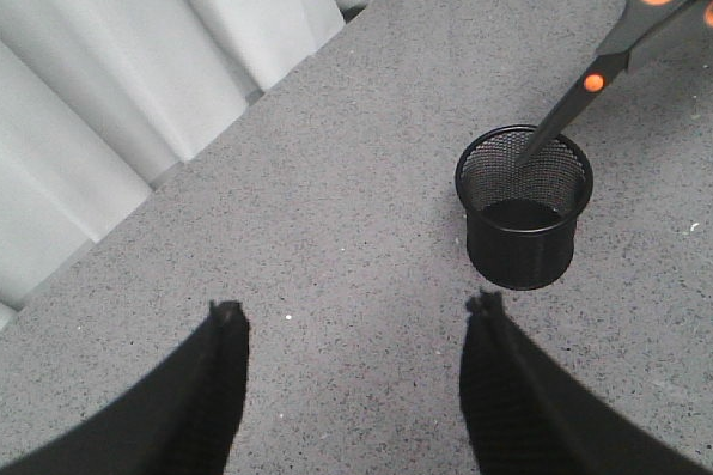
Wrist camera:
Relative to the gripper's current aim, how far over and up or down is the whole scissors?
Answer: The move is 15.4 cm right and 4.3 cm up.
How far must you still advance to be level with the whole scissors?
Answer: Around 20.5 cm to go.
